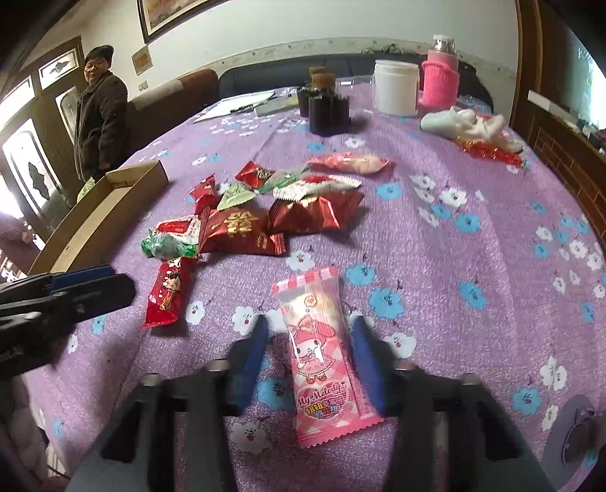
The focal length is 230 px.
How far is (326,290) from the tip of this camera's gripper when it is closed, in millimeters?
21

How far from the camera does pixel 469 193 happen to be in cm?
18.1

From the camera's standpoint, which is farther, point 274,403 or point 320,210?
point 320,210

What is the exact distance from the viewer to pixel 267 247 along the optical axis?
0.526 feet

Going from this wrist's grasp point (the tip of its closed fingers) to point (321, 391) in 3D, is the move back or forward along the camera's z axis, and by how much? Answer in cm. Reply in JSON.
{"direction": "back", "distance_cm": 3.5}

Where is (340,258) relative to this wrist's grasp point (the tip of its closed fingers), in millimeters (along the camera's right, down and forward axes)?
(20, -38, 27)

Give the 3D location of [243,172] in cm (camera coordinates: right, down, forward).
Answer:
(-6.9, -9.2, 22.5)

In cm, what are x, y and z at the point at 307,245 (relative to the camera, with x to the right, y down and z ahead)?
(-0.1, -1.1, 16.7)

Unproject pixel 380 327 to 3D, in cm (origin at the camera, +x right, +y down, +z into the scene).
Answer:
(4.0, 3.8, 12.3)

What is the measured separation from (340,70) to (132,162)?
121.9 centimetres

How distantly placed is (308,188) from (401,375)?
0.138 meters

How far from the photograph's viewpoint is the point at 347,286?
14.2 centimetres

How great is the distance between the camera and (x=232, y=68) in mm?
1212

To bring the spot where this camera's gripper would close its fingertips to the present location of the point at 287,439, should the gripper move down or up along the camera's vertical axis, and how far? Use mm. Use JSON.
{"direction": "down", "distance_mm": 51}

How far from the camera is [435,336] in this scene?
0.113 meters

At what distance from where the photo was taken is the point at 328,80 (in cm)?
24.1

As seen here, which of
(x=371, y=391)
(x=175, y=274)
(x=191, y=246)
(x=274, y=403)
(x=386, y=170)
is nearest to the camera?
(x=371, y=391)

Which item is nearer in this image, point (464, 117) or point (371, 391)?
point (371, 391)

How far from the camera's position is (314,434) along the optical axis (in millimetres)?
84

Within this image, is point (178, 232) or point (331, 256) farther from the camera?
point (178, 232)

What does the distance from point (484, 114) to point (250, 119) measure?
0.525 m

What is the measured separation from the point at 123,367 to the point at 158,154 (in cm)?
41.1

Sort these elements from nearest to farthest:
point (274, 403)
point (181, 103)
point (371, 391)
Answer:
point (371, 391)
point (274, 403)
point (181, 103)

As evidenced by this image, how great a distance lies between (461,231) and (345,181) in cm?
11.3

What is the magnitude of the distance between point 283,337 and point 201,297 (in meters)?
0.067

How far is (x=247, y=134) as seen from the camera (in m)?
0.330

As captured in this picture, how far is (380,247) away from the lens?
15.8 cm
